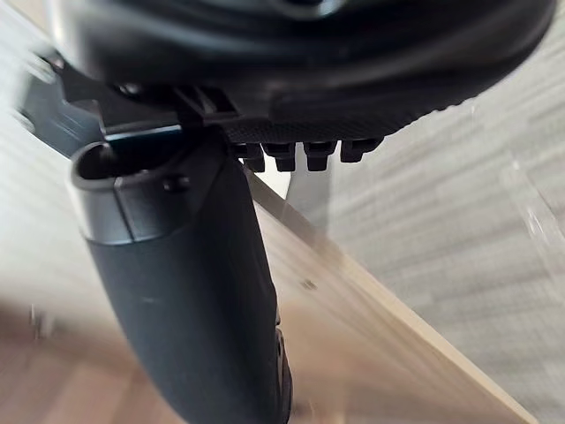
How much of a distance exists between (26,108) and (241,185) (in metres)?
0.119

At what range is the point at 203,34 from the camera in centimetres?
3.9

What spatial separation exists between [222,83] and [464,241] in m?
0.824

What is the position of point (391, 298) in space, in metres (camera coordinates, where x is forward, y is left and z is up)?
(0.174, -0.068, -0.054)

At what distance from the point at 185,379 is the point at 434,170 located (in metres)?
0.955

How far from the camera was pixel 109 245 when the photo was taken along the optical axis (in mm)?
50

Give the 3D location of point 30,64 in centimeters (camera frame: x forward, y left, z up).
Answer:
(10.5, 10.4, 6.0)

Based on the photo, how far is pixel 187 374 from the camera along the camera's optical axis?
6.3 centimetres

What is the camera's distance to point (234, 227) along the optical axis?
0.061 meters

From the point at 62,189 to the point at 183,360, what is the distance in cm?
14.2

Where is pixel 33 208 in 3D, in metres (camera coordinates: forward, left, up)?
(0.161, 0.154, 0.003)

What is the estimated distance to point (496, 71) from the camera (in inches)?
1.89

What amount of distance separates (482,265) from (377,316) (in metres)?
0.639

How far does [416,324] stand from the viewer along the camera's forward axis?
18.0 cm

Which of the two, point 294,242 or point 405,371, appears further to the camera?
point 405,371

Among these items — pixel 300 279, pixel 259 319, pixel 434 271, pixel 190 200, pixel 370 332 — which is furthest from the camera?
pixel 434 271

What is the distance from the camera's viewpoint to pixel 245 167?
0.120 meters

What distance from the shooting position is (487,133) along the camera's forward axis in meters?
0.793

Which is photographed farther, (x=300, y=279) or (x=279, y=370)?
(x=300, y=279)

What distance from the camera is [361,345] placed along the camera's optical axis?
8.15 inches

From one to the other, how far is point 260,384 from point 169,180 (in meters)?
0.062

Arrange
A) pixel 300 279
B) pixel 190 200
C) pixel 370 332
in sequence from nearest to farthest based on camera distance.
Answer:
pixel 190 200 → pixel 300 279 → pixel 370 332

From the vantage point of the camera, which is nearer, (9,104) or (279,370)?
(279,370)
